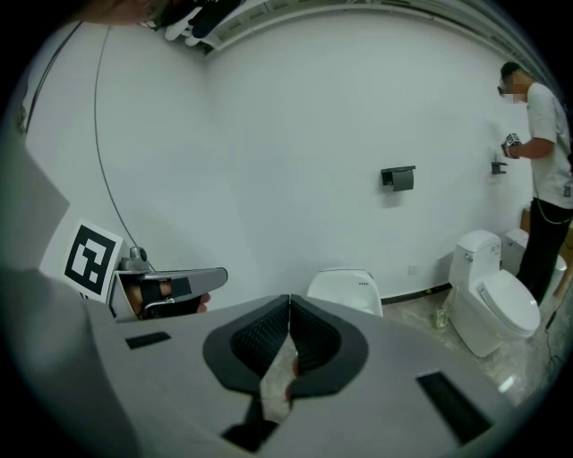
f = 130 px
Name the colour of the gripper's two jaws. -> The gripper's jaws are black.
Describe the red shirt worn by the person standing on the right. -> The person's shirt is white, not red.
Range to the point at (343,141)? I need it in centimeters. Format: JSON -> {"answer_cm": 68.5}
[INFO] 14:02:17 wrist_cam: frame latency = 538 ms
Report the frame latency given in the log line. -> 538 ms
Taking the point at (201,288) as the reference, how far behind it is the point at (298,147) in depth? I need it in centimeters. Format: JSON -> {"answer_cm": 62.8}
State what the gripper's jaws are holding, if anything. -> The gripper doesn't appear to be holding anything.
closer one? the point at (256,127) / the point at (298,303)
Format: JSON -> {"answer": "point at (298,303)"}
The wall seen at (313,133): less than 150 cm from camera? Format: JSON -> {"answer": true}
